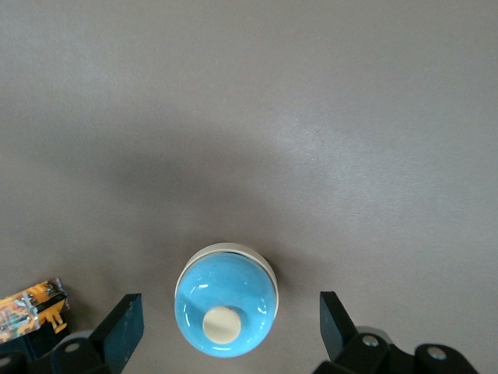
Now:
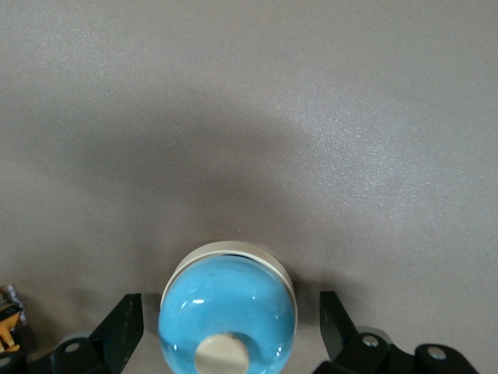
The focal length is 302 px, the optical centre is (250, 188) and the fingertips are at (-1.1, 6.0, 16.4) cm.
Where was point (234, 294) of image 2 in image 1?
[230, 280]
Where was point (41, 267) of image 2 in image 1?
[81, 264]
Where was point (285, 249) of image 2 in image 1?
[268, 248]
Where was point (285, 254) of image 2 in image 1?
[270, 252]
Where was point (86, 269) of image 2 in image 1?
[117, 264]
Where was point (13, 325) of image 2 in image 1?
[60, 309]
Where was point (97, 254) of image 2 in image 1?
[125, 252]
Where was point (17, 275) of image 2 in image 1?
[62, 270]
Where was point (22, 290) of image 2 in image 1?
[66, 282]
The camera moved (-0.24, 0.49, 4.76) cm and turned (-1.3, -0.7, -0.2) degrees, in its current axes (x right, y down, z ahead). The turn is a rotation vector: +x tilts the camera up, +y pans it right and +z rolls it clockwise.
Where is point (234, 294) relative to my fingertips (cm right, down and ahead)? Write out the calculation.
Same point in image 1: (230, 280)
Lens distortion: small
Corrected for the turn = (230, 280) rotated by (1.3, 0.7, 0.2) degrees = (234, 272)
Disparity in y = 272 - 294 = -22 px
Pixels from centre = 272 - 188 = 84 px
Depth = (focal length * move down - pixels from centre * move ahead) / disparity = (302 * 0.49 - 84 * 4.76) / (-22) = (147.98 - 399.84) / (-22) = -251.86 / (-22) = 11.4 cm
Right of the camera = (x - centre x) * depth / focal length = (234 - 250) * 11.4 / 302 = -0.6 cm
Down from the camera = (y - centre y) * depth / focal length = (294 - 188) * 11.4 / 302 = 4.0 cm
From the fingertips = (right, down, depth) - fingertips = (-0.6, 4.0, 11.4) - (-1.1, 6.0, 16.4) = (0.5, -2.0, -5.0) cm
Between the fingers? no
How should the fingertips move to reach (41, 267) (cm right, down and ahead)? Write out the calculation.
Same point in image 1: (81, 264)
Lens distortion: small
Corrected for the turn = (81, 264) rotated by (1.3, 0.7, 0.2) degrees = (86, 256)
Disparity in x = 86 - 41 = 45 px
Pixels from centre = 86 - 250 = -164 px
Depth = (focal length * move right - pixels from centre * move ahead) / disparity = (302 * (-0.24) - (-164) * 4.76) / 45 = (-72.48 - (-780.64)) / 45 = 708.16 / 45 = 15.7 cm
Right of the camera ≈ -11.0 cm
Down from the camera ≈ 4.2 cm
From the fingertips = (right, down, depth) - fingertips = (-11.0, 4.2, 15.7) - (-1.1, 6.0, 16.4) = (-9.9, -1.8, -0.7) cm
Between the fingers? no
